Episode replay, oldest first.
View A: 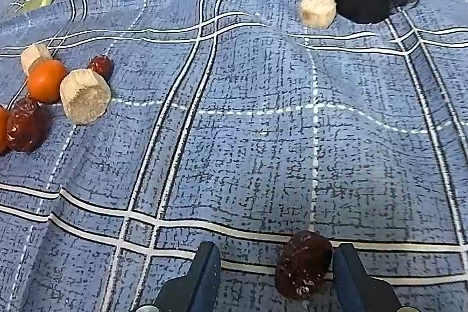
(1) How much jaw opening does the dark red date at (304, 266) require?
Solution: Approx. 0.8 inches
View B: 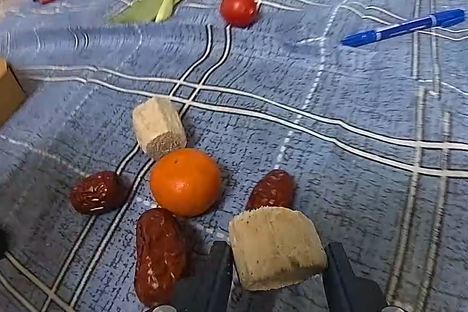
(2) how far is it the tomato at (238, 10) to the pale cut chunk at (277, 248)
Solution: Approx. 8.1 inches
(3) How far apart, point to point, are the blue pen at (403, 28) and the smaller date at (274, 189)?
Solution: Approx. 7.1 inches
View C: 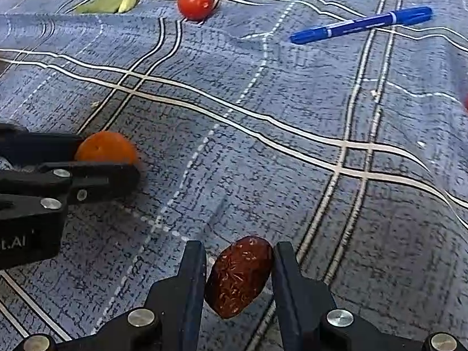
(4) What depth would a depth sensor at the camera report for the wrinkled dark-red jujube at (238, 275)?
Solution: Approx. 4.3 inches
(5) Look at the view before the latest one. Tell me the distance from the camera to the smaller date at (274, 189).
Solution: Approx. 5.7 inches
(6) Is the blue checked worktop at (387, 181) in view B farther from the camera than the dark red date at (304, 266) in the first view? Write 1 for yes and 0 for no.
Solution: 1
